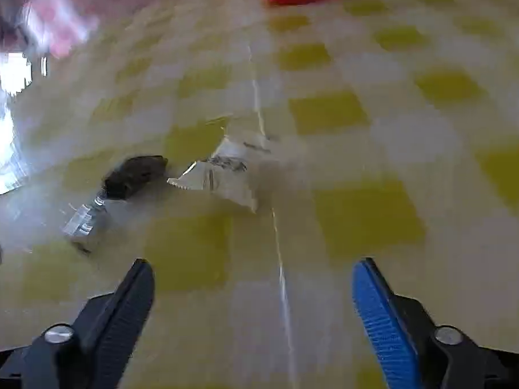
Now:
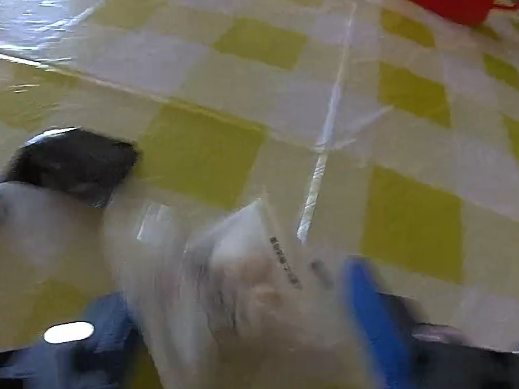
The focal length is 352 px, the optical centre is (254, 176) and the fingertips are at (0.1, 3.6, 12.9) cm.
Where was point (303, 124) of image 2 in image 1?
[245, 107]
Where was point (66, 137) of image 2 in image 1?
[126, 163]
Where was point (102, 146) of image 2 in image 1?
[147, 158]
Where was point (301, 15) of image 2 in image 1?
[219, 54]
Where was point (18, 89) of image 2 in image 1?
[78, 172]
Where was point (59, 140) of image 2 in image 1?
[122, 166]
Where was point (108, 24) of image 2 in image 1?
[111, 119]
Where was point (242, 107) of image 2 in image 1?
[210, 115]
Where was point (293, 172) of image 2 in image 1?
[249, 123]
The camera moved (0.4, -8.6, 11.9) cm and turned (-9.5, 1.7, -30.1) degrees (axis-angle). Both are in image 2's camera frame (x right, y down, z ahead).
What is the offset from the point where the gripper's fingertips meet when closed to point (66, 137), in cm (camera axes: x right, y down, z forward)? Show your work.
Match in image 1: (126, 163)
Lens distortion: significant, but it mostly cancels in the depth
Without the rotation = (126, 163) rotated by (9.5, -1.7, 30.1) degrees = (150, 37)
Disparity in y = 37 − 137 = -100 px
Pixels from centre = 37 − 176 = -139 px
Depth = (focal length × move down − pixels from centre × move ahead) ÷ disparity = (352 × (-8.6) − (-139) × 11.9) ÷ (-100) = (-3027.2 − (-1654.1)) ÷ (-100) = -1373.1 ÷ (-100) = 13.7 cm
Right of the camera ≈ -8.1 cm
Down from the camera ≈ -1.7 cm
From the fingertips = (right, down, depth) − fingertips = (-8.1, -1.7, 13.7) − (0.1, 3.6, 12.9) = (-8.2, -5.3, 0.8) cm
Between the fingers? no
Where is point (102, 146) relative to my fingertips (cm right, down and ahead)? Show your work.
Match in image 1: (147, 158)
Lens distortion: significant, but it mostly cancels in the depth
Without the rotation = (147, 158) rotated by (9.5, -1.7, 30.1) degrees = (172, 44)
Disparity in y = 44 − 146 = -102 px
Pixels from centre = 44 − 176 = -132 px
Depth = (focal length × move down − pixels from centre × move ahead) ÷ disparity = (352 × (-8.6) − (-132) × 11.9) ÷ (-102) = (-3027.2 − (-1570.8)) ÷ (-102) = -1456.4 ÷ (-102) = 14.3 cm
Right of the camera ≈ -6.7 cm
Down from the camera ≈ -1.3 cm
From the fingertips = (right, down, depth) − fingertips = (-6.7, -1.3, 14.3) − (0.1, 3.6, 12.9) = (-6.8, -4.9, 1.4) cm
Between the fingers? no
